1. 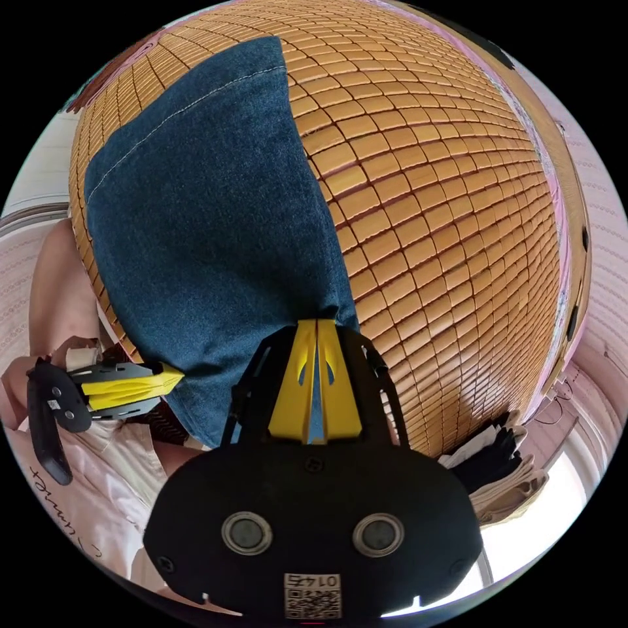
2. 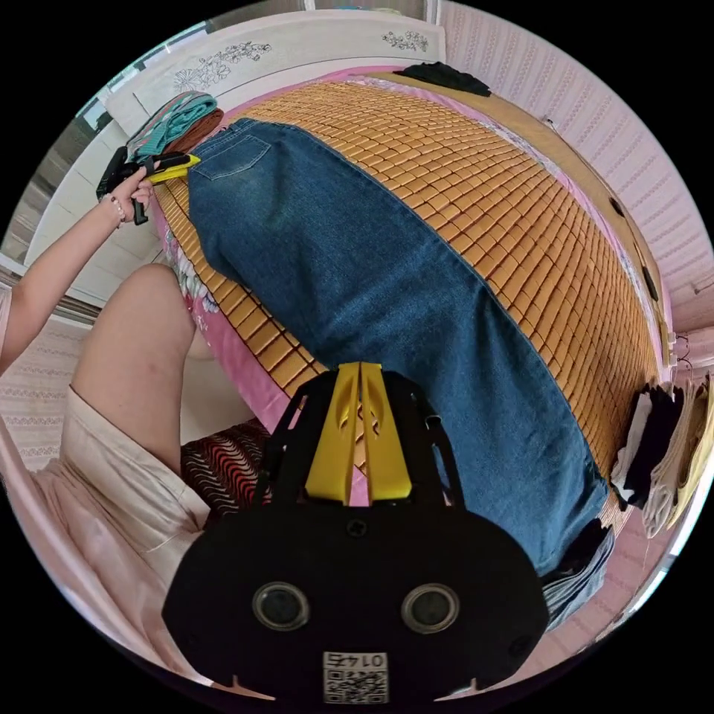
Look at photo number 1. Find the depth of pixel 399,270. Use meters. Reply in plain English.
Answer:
In camera coordinates, pixel 399,270 has a depth of 0.186 m.
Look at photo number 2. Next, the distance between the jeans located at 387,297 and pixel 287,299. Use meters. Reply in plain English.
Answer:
Between the jeans located at 387,297 and pixel 287,299, the distance is 0.118 m.
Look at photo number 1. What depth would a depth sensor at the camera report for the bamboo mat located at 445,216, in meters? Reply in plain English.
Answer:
The z-distance from the camera to the bamboo mat located at 445,216 is 0.164 m.
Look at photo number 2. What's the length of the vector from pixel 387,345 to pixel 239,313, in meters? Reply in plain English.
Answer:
The distance separating pixel 387,345 and pixel 239,313 is roughly 0.195 m.
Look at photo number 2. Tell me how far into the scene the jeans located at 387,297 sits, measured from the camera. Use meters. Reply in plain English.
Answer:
The jeans located at 387,297 is at a depth of 0.226 m.
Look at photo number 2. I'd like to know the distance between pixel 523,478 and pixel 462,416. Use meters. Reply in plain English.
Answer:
The distance of pixel 523,478 from pixel 462,416 is about 0.151 m.
